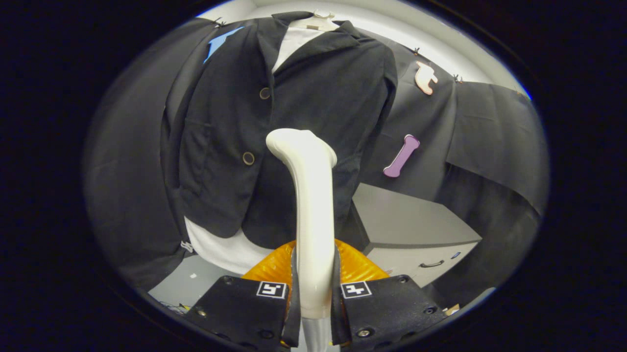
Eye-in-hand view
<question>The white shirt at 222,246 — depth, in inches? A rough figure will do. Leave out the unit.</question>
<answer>11</answer>
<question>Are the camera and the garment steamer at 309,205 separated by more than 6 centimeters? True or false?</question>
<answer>True</answer>
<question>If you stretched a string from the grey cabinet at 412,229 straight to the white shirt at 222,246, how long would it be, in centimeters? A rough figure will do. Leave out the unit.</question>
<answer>43</answer>
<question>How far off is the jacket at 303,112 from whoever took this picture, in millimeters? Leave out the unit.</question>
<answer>221</answer>
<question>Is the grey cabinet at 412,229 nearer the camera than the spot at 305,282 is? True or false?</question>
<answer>False</answer>
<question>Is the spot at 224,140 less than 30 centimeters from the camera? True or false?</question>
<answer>True</answer>
